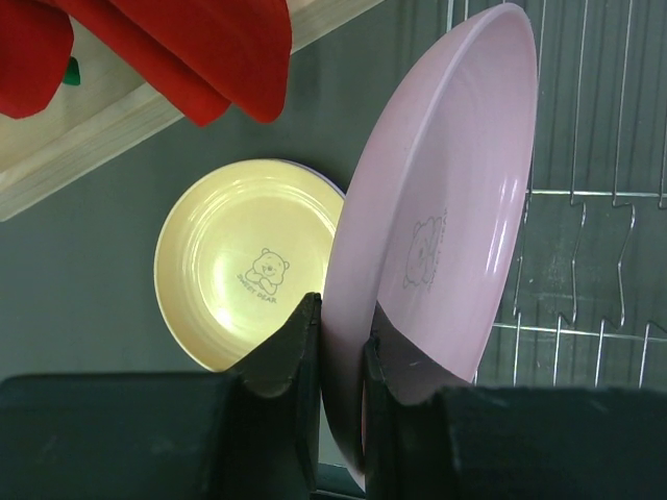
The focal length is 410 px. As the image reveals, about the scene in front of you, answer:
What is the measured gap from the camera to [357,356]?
3.94 inches

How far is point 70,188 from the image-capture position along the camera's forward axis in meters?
0.444

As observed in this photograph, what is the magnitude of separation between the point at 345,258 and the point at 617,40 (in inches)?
14.11

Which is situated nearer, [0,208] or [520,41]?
[520,41]

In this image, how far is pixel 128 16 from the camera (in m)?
0.176

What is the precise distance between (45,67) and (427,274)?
227mm

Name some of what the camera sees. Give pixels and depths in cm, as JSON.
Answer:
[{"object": "orange-tan plate", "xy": [245, 266], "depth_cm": 38.8}, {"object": "pink plate", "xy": [448, 208], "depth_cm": 19.7}, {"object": "dish rack", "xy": [594, 261], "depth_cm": 33.3}]

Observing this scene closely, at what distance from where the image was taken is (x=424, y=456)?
41 mm

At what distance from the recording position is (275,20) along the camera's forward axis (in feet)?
0.952

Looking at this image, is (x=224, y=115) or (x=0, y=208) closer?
(x=224, y=115)

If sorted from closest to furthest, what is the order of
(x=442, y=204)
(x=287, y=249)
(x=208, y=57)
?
(x=442, y=204), (x=208, y=57), (x=287, y=249)

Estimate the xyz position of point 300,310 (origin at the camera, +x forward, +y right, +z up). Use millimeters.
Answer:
(124, -12, -18)

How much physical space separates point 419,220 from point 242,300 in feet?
0.849

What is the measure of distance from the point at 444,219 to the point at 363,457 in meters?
0.125

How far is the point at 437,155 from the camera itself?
6.69 inches

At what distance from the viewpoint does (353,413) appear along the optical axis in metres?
0.102

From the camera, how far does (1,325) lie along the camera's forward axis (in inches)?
18.70

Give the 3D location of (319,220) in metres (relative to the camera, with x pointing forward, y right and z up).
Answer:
(0.370, -0.018, 0.028)
